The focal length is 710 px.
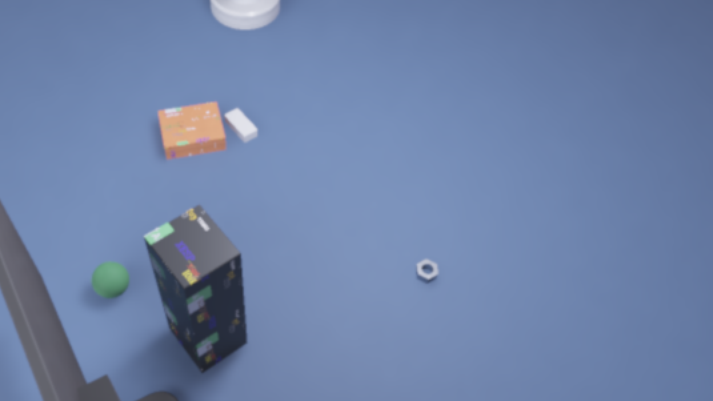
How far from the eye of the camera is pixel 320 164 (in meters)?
1.037

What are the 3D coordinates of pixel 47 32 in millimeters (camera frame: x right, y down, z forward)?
(-512, -278, 1147)

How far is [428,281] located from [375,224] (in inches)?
4.40

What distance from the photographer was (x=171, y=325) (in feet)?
2.738

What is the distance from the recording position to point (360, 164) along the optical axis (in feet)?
3.424

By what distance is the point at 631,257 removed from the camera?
3.256 feet

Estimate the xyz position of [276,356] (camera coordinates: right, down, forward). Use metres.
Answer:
(-0.098, 0.191, 0.854)

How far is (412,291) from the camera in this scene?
92.7 cm

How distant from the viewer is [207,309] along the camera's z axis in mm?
723

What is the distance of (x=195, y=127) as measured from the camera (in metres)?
1.019

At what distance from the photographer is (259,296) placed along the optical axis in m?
0.900

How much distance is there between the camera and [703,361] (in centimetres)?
91.0

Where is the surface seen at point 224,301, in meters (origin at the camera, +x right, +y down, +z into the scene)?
(-0.140, 0.107, 0.738)
